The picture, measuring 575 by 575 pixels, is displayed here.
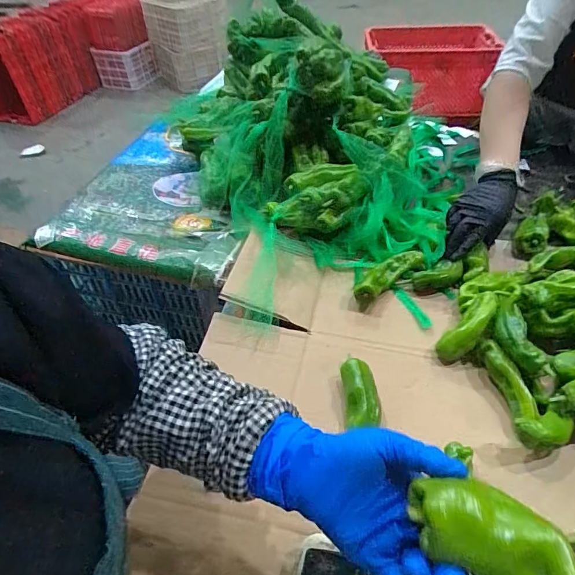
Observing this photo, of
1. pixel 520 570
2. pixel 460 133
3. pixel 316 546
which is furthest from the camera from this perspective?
pixel 460 133

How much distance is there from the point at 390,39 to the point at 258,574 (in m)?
2.69

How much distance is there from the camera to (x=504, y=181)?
0.70 meters

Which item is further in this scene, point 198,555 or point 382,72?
point 382,72

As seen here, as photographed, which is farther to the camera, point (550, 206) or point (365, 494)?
point (550, 206)

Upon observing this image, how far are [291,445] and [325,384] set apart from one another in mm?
244

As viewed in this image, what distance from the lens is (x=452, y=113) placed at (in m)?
2.27

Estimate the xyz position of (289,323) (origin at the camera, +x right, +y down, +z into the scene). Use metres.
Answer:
(0.003, 0.053, 0.615)

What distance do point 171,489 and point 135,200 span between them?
2.090 ft

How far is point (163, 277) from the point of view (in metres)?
0.77

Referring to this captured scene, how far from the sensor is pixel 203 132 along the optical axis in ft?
3.13

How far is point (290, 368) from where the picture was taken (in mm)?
573

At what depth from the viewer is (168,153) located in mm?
1023

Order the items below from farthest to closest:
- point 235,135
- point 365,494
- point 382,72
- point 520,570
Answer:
point 382,72
point 235,135
point 365,494
point 520,570

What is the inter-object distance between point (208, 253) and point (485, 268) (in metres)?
0.49

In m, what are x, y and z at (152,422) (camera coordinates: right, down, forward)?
(-0.113, 0.113, 0.343)

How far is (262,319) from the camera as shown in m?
0.62

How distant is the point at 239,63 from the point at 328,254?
0.59 meters

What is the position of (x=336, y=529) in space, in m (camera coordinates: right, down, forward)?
(0.035, 0.173, 0.293)

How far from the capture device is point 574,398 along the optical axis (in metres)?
0.48

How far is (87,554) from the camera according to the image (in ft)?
0.75

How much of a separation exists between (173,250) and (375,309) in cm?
38.9

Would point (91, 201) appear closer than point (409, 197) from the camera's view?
No
